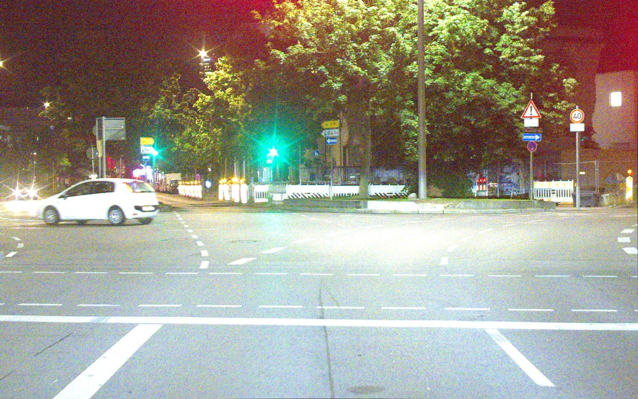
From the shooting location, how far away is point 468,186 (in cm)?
5304

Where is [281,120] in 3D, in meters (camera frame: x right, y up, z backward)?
(-1.94, 4.12, -63.08)

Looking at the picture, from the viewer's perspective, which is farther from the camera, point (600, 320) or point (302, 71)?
point (302, 71)

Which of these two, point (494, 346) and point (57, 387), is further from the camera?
point (494, 346)

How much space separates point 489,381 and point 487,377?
0.90ft

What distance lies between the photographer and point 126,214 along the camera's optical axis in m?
34.8

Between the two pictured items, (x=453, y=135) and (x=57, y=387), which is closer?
(x=57, y=387)

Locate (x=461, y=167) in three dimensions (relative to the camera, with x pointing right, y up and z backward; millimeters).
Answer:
(6485, 1230, -51159)

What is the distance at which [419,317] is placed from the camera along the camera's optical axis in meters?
12.2

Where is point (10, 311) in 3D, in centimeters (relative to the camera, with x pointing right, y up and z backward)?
(-344, -129, -1279)

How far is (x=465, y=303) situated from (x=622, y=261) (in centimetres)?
667

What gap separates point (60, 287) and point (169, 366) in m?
6.84

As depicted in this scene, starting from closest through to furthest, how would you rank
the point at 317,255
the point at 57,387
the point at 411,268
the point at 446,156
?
the point at 57,387
the point at 411,268
the point at 317,255
the point at 446,156

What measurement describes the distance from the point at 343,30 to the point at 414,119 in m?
4.93

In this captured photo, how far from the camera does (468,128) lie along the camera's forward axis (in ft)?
166

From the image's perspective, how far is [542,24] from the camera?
165 feet

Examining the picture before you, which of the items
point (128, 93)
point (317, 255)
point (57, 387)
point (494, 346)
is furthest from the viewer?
point (128, 93)

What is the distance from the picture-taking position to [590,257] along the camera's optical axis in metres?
20.3

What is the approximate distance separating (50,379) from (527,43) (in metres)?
43.2

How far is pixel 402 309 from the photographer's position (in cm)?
1299

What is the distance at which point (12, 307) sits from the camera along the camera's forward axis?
13.1 meters

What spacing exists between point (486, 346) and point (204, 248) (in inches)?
531

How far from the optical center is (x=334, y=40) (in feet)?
156
